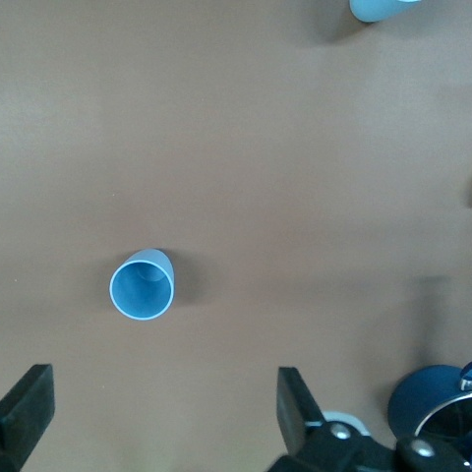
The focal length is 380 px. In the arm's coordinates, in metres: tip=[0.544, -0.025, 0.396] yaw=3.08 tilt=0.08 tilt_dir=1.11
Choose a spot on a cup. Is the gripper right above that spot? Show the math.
Cup: at (143, 284)
Going straight down, the gripper lands at: (192, 226)
Gap right in the picture ~ -0.074 m
Gap up in the picture ~ -0.084 m
Picture right, in the arm's axes = (cos(yaw), sin(yaw)) = (cos(3.08), sin(3.08)) = (-0.998, 0.062)
Picture up, in the arm's axes = (-sin(yaw), cos(yaw)) = (-0.062, -0.998)
Move = gap right * picture right + gap up * picture up = -0.074 * (-0.998, 0.062) + (-0.084) * (-0.062, -0.998) = (0.079, 0.079) m
Target = tip + move = (0.544, -0.025) + (0.079, 0.079) = (0.623, 0.054) m
Distance to move = sqrt(0.079**2 + 0.079**2) = 0.112 m
Lined up (within 0.02 m)? 0.112 >= 0.02, so no
